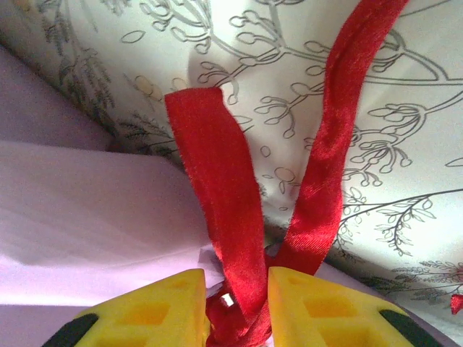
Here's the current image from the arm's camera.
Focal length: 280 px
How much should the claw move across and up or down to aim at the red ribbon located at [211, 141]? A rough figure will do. 1 centimetre left; 4 centimetres up
